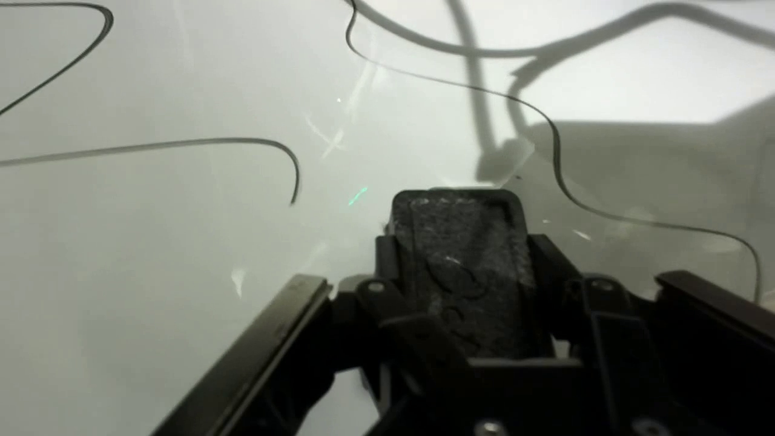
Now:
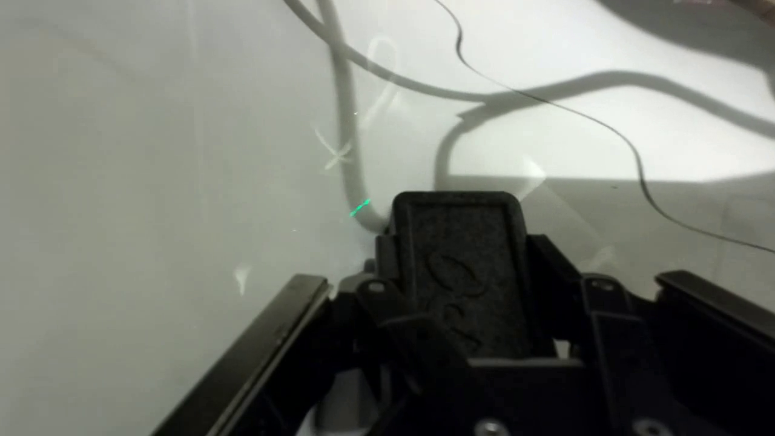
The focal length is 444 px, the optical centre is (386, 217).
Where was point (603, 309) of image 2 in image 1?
on the gripper
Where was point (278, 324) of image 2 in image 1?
on the gripper
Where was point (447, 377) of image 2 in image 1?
on the gripper
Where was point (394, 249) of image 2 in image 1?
on the gripper
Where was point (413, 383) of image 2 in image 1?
on the gripper
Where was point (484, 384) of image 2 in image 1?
on the gripper
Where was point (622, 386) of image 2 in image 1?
on the gripper
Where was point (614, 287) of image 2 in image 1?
on the gripper
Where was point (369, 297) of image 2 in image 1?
on the gripper
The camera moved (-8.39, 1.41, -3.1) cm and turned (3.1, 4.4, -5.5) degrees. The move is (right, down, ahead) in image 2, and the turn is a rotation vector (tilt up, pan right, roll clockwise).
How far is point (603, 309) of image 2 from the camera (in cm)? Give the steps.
Match in image 1: it moves with the camera, so can't triangulate
Depth ~ 11.1 cm
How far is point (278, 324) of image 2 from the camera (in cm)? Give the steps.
Match in image 1: it moves with the camera, so can't triangulate
Depth ~ 10.5 cm
